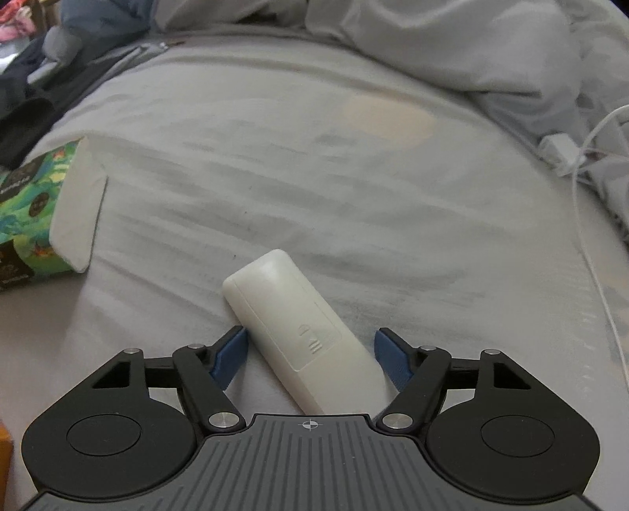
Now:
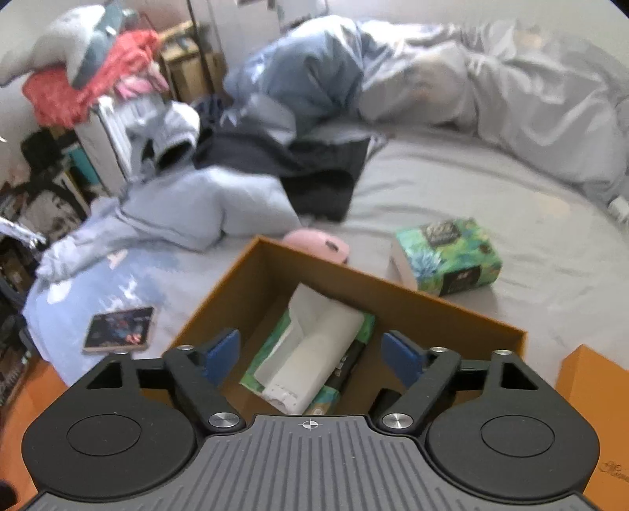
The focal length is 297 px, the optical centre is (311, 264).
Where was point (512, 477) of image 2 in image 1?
on the gripper
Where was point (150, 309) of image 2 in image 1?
out of view
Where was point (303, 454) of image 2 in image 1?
on the gripper
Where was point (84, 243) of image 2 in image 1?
out of view
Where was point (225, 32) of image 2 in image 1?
out of view
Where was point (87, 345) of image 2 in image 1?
out of view
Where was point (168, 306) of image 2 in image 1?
out of view
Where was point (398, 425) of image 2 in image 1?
on the gripper
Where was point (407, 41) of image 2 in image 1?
out of view
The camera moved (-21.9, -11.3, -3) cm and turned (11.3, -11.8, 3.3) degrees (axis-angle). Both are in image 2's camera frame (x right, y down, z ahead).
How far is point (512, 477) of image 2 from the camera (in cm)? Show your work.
In image 1: it moves with the camera, so can't triangulate
Depth ≈ 3.4 cm
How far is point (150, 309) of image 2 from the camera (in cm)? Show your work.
In image 1: out of view, so can't triangulate
Depth ≈ 33.6 cm
